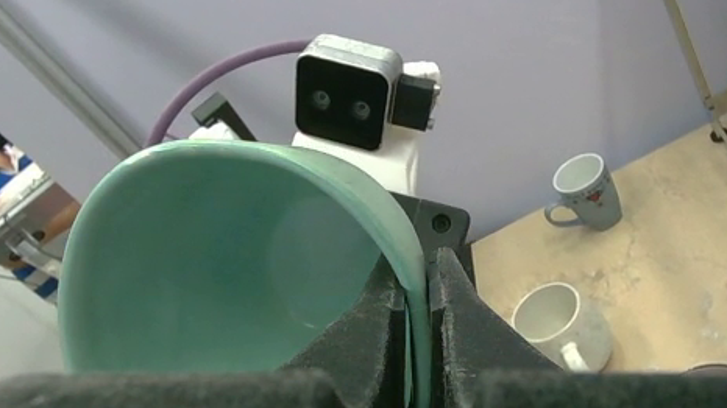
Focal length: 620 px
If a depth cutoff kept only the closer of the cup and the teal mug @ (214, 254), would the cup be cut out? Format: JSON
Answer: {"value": "yes"}
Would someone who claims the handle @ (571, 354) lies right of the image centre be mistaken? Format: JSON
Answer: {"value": "no"}
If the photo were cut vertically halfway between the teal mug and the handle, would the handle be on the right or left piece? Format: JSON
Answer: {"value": "right"}
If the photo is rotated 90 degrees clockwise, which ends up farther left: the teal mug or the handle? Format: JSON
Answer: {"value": "the handle"}
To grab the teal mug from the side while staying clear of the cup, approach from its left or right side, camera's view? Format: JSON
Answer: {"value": "left"}
